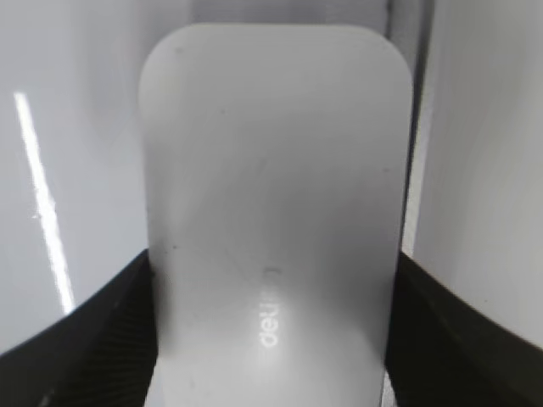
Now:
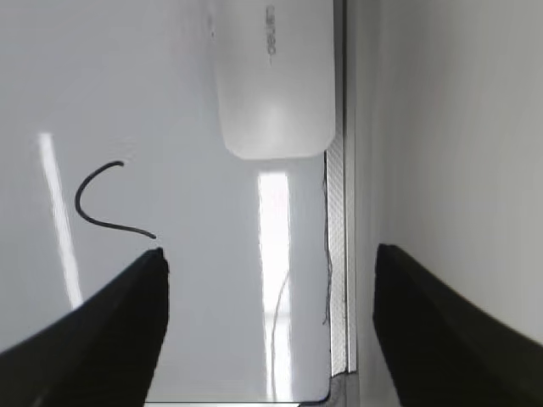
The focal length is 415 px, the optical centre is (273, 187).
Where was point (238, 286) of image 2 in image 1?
out of view
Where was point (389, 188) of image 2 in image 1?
hidden
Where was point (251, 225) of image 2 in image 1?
out of view
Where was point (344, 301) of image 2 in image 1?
out of view
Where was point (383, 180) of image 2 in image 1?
hidden
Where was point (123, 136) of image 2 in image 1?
hidden
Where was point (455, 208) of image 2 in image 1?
out of view
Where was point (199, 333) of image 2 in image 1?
out of view
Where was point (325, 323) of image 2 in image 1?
out of view
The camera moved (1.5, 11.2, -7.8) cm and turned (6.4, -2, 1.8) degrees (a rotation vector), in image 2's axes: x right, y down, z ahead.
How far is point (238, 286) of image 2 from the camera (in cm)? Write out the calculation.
In image 1: out of view, so can't triangulate
Estimated depth ≈ 28.3 cm
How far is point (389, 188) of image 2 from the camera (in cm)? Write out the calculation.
In image 1: hidden, so can't triangulate
Estimated depth ≈ 26.4 cm
